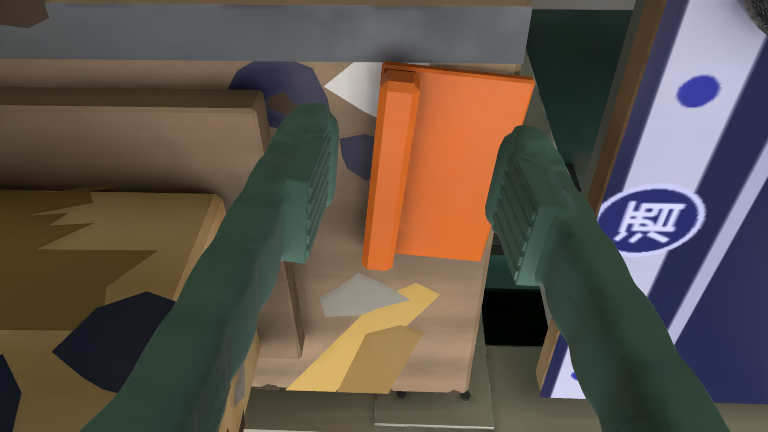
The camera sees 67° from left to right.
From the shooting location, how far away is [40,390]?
191mm

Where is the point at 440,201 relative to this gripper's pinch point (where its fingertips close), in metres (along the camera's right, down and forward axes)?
(0.018, 0.008, 0.107)

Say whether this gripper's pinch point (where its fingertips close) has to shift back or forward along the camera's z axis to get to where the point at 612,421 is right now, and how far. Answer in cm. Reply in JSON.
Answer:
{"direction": "back", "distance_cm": 7.0}

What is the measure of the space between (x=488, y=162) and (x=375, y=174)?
5.3 centimetres

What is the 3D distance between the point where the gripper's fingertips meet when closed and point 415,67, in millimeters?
76

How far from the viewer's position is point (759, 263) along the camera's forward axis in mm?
310

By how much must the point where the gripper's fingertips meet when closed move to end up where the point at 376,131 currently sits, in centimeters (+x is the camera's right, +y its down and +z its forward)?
(-1.3, -2.0, 6.6)

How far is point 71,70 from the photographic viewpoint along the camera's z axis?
0.25 meters

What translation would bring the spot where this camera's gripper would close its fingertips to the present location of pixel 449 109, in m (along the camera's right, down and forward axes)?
(0.019, -0.031, 0.072)

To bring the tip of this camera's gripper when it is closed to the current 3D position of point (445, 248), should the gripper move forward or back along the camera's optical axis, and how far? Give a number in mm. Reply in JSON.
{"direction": "forward", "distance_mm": 129}

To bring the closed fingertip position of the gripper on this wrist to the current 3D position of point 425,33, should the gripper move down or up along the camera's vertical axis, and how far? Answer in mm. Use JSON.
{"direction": "up", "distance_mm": 58}

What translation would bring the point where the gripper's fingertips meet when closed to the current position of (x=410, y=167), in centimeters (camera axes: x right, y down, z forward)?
(0.3, -0.8, 9.4)

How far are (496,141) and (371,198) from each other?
62 millimetres

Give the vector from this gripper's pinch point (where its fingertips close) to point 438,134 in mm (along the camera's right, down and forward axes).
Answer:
(15, -21, 81)

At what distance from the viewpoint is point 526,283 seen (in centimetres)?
15.2

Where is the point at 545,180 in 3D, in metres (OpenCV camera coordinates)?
(0.042, -0.009, 0.150)

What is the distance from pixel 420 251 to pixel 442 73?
10.5cm

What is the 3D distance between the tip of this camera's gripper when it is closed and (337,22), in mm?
86

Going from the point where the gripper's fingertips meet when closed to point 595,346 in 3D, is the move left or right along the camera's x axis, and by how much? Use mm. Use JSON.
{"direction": "right", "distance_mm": 33}

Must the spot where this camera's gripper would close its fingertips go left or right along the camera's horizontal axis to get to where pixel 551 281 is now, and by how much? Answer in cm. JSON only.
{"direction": "right", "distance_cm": 3.1}
